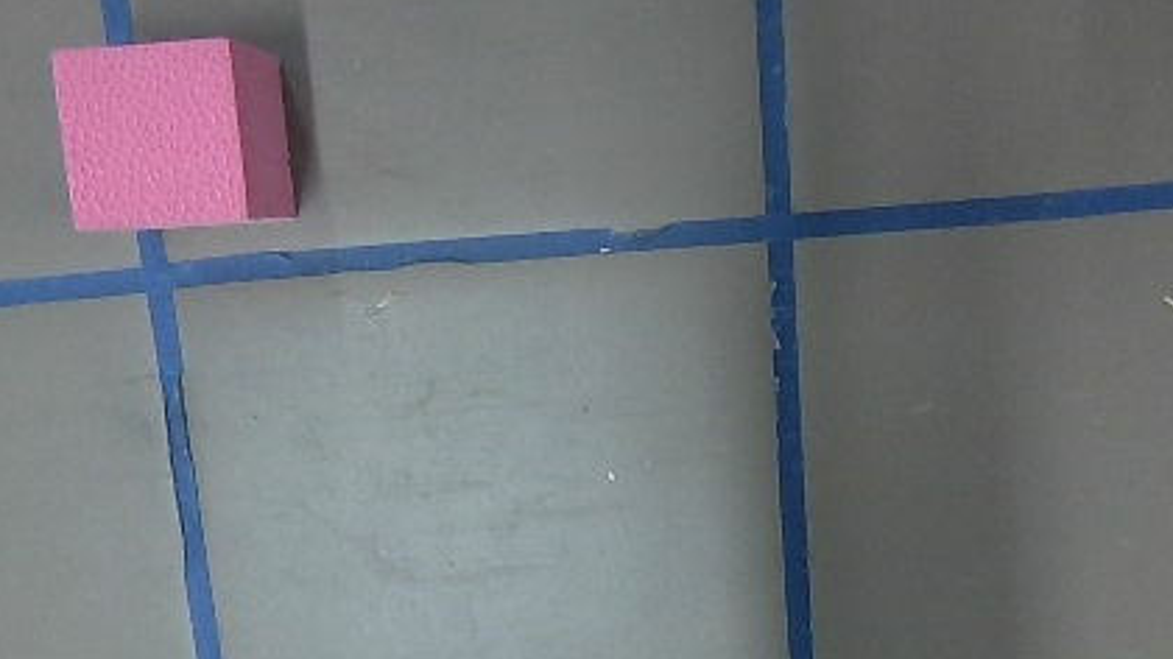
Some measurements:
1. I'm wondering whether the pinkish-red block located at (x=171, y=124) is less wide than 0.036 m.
No.
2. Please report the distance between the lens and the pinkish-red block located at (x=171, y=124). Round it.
About 43 cm.
